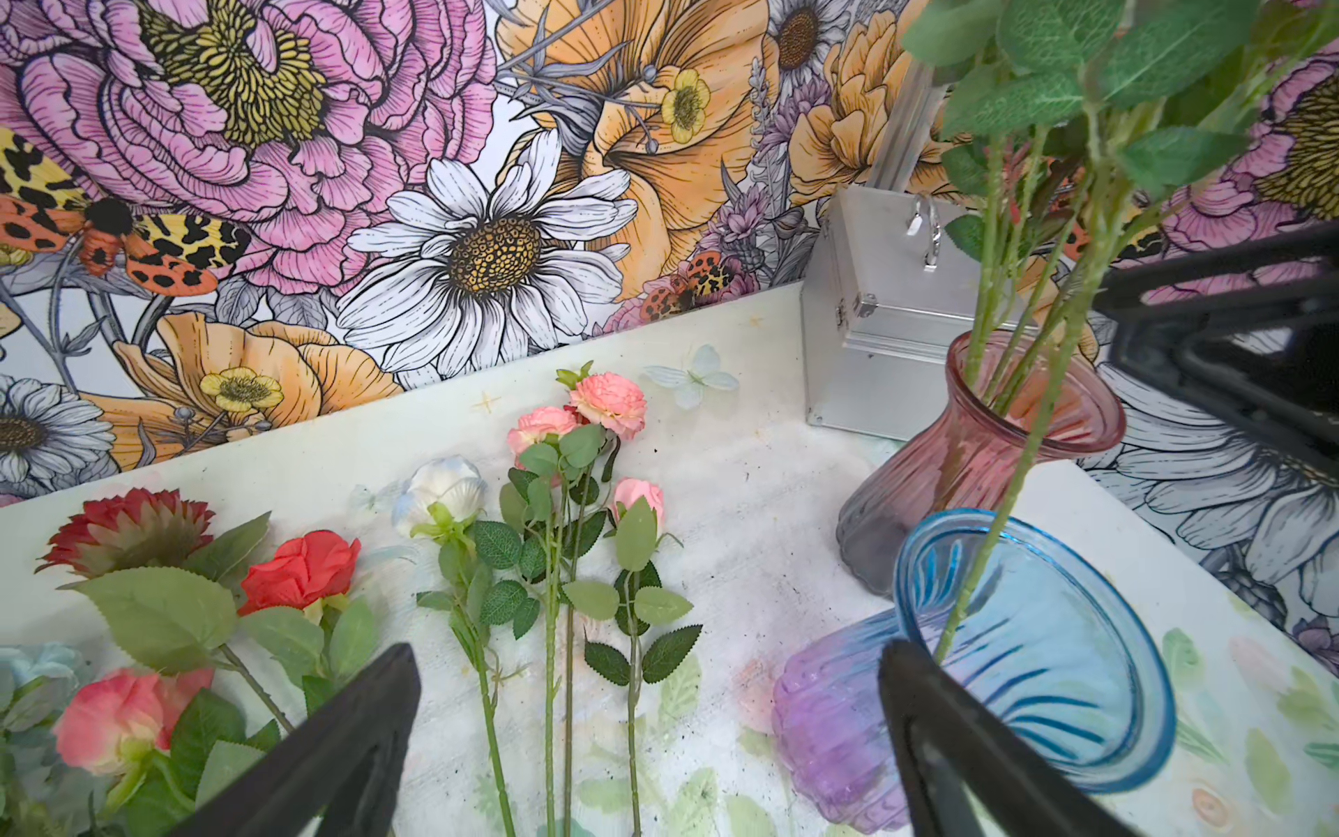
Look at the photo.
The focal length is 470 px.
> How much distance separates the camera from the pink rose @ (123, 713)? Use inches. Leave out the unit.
11.5
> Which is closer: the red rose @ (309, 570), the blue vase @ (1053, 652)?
blue vase
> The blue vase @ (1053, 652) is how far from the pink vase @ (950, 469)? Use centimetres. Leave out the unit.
14.0
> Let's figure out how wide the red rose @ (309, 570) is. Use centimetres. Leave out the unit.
5.2
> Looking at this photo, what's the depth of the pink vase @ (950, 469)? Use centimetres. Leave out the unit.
33.2
